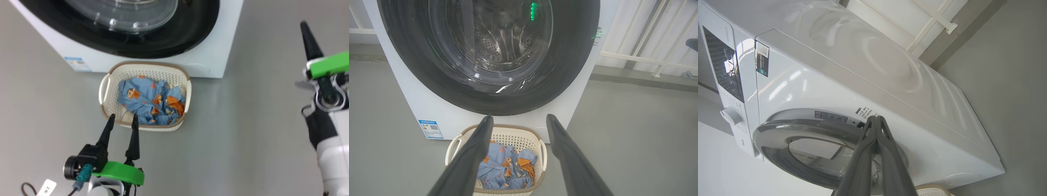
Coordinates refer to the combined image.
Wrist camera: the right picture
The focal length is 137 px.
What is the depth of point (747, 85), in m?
0.265
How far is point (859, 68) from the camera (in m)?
0.276
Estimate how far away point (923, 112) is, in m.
0.300
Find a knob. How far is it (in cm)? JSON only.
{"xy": [730, 115], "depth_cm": 33.5}
